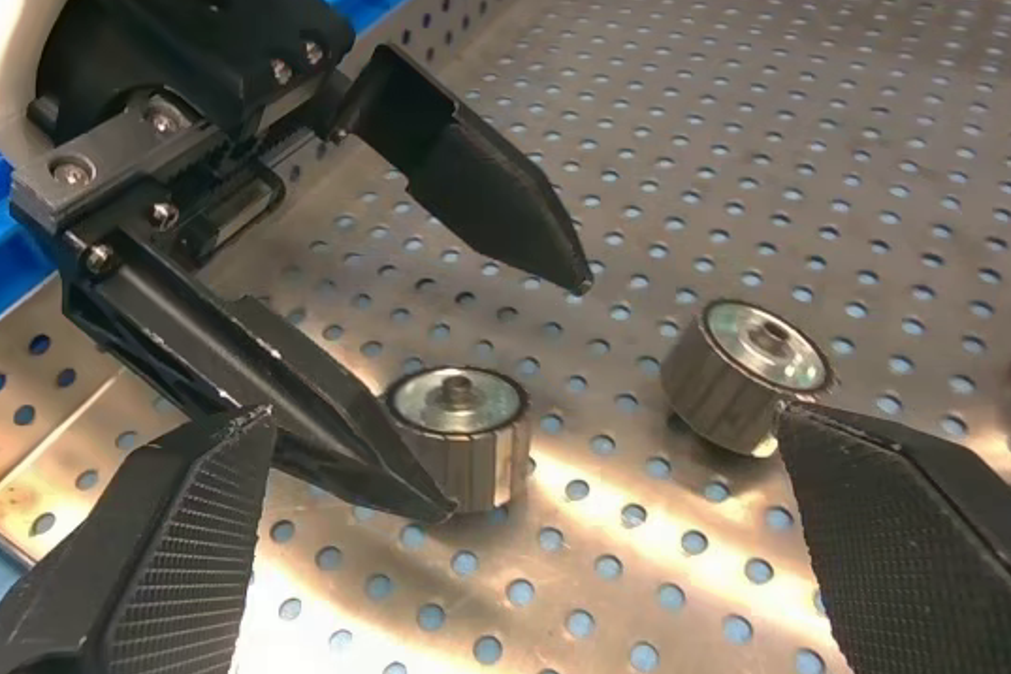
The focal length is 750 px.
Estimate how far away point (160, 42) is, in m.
0.137
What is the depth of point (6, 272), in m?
0.210
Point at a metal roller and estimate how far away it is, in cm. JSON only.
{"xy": [740, 362], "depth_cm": 19.0}
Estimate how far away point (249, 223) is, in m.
0.186
